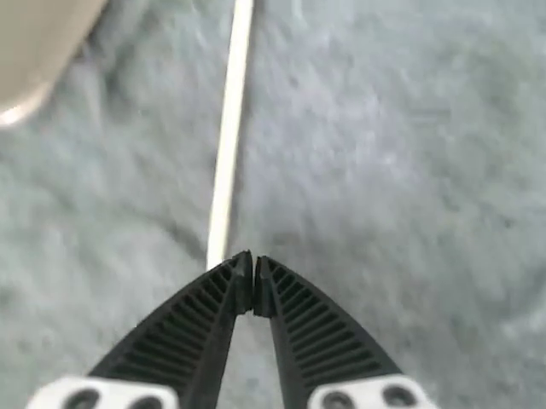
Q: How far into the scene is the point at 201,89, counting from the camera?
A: 133 mm
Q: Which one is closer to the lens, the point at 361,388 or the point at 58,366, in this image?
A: The point at 361,388
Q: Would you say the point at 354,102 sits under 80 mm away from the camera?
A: Nope
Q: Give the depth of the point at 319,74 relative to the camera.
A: 134 mm
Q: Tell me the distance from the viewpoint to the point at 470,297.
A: 137 mm
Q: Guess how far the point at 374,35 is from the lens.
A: 133 mm
